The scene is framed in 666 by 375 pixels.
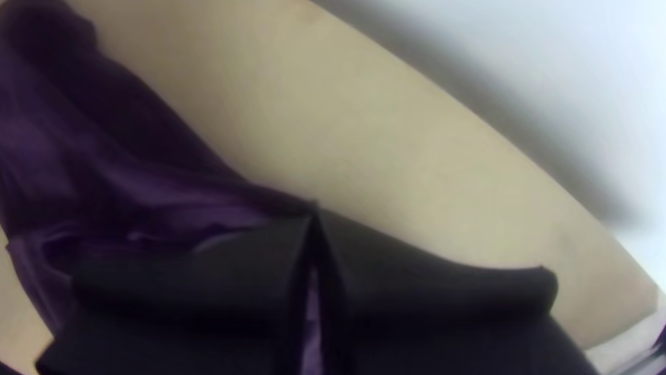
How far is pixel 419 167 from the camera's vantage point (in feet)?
0.798

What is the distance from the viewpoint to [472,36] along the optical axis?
1.044ft

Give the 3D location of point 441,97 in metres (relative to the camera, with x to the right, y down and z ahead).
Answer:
(0.086, -0.069, 0.256)

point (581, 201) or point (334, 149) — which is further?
point (581, 201)

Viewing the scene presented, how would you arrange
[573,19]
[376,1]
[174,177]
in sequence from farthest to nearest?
[376,1]
[573,19]
[174,177]

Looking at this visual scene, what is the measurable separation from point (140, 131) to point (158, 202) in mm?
54

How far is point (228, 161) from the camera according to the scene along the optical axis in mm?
232

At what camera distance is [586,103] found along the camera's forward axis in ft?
0.935

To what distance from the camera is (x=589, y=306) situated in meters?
0.232

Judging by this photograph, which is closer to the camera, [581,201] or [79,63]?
[79,63]

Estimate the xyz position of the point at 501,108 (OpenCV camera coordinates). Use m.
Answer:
(0.206, -0.089, 0.376)

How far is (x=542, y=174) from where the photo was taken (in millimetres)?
252

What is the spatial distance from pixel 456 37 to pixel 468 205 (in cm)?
20.1

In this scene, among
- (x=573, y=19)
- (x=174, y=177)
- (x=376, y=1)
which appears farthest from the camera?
(x=376, y=1)

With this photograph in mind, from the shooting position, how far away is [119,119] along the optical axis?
0.204 meters

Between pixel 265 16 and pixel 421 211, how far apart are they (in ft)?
0.648

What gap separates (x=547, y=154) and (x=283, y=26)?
1.163 feet

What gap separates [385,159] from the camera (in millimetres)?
242

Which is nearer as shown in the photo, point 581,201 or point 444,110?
point 444,110

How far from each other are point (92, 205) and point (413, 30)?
366mm

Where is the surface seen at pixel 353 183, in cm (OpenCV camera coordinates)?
(1.4, -0.3, 23.6)

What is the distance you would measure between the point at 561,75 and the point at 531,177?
127mm

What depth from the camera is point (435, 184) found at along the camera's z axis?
0.793 ft
